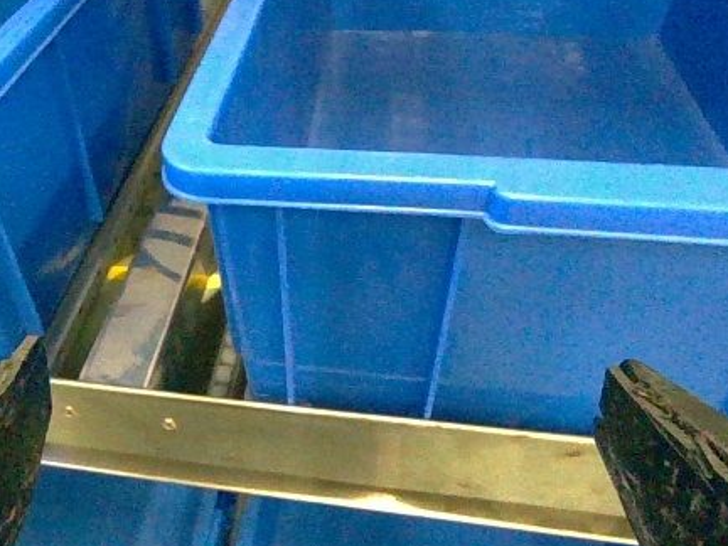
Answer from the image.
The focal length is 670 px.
1. Gripper aimed at the box located at column 471, row 194, within 0.03 metres?
a. No
b. Yes
a
2. How far away along the pointing direction is the steel rail located at column 285, row 440 from the gripper fingertips?
a. 0.28 metres
b. 0.15 metres
c. 0.08 metres
b
3. What forward distance along the gripper's axis separates the fingertips from the box located at column 471, row 194?
a. 0.11 metres
b. 0.21 metres
c. 0.37 metres
d. 0.67 metres
a
